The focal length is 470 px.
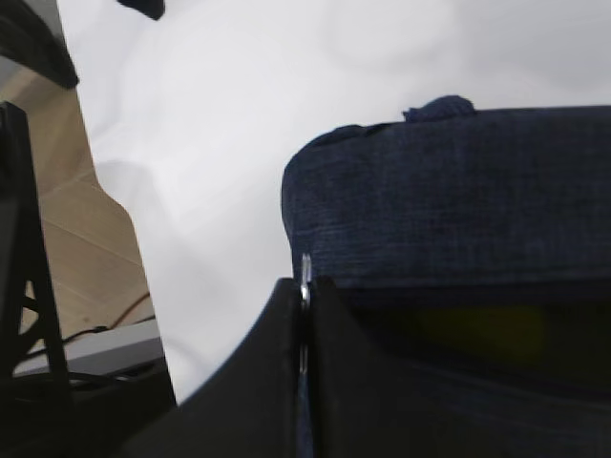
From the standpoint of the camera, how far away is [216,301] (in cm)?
38.2

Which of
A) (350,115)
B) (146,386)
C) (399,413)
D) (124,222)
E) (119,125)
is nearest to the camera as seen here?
(399,413)

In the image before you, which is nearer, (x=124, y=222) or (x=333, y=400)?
(x=333, y=400)

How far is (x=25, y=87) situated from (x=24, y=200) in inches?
77.49

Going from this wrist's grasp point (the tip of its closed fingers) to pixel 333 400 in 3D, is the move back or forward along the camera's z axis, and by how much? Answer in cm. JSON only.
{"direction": "back", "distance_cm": 5.2}

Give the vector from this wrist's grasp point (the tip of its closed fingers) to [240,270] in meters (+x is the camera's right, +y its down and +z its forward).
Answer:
(-0.054, 0.023, 0.262)

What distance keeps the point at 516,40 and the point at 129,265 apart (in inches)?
60.09

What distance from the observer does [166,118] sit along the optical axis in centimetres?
45.3

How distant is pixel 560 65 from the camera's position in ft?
1.139

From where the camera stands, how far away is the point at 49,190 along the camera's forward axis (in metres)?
1.879

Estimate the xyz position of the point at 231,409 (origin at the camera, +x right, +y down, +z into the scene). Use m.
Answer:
(-0.011, 0.028, 0.066)

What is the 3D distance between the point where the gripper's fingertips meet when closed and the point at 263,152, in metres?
0.299

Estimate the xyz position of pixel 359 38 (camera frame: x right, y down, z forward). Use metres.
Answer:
(0.045, -0.150, 0.407)

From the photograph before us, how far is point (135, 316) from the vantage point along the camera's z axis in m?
1.477

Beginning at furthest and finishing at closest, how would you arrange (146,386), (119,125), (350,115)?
(146,386)
(119,125)
(350,115)

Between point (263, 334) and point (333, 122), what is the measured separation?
0.319 meters

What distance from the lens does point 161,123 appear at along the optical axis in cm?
45.3

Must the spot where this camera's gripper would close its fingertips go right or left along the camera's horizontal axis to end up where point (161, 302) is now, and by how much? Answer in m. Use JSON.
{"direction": "left", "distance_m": 0.123}

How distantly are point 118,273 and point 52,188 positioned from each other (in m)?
0.528

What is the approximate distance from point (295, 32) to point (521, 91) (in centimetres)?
20.2

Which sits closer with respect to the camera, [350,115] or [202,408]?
[202,408]

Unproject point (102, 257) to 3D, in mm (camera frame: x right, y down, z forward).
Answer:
(-735, 163, 1689)

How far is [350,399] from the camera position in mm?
69

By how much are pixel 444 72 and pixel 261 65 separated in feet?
0.541

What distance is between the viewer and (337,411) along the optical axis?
65 mm

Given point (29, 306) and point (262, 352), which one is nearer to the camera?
point (262, 352)

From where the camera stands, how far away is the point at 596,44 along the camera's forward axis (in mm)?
344
